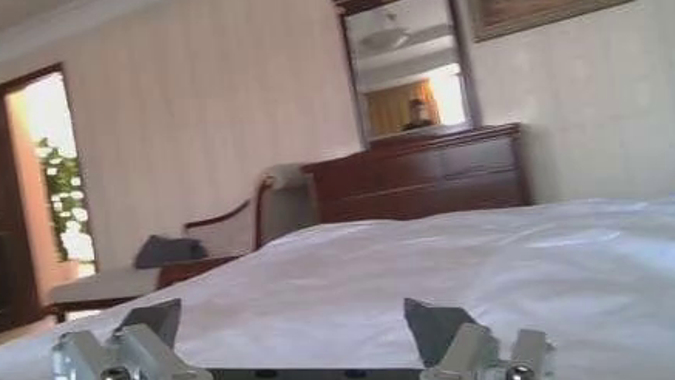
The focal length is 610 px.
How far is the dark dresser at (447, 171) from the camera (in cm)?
318.6
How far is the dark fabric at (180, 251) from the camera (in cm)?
423.4
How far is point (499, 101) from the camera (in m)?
3.375
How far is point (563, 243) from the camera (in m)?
0.779
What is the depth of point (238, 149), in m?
4.169
